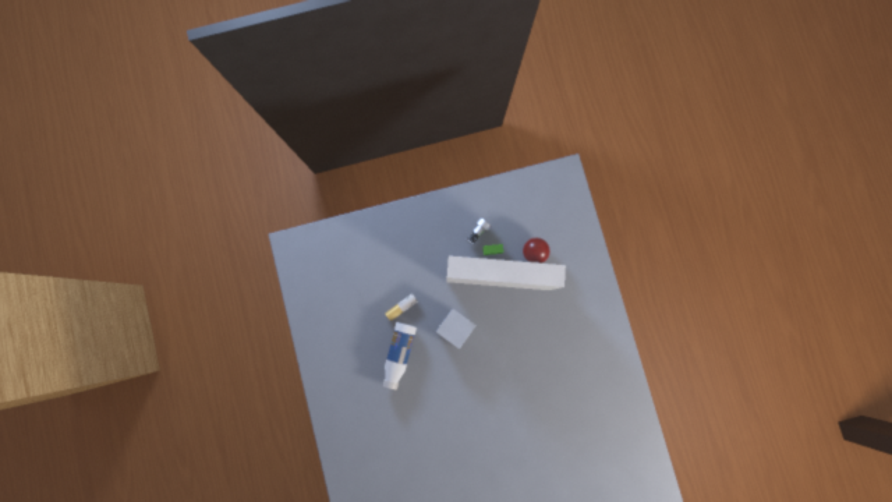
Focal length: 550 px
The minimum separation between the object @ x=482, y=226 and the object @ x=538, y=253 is 0.08 m.
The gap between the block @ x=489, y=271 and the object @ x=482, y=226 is 0.04 m.
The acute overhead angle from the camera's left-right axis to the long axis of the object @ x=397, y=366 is 75°.
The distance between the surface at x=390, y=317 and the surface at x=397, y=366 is 0.10 m.
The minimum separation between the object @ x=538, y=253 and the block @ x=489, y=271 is 0.01 m.
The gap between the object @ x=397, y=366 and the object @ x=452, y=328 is 0.04 m.
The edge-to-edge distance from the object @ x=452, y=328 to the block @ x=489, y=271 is 0.06 m.
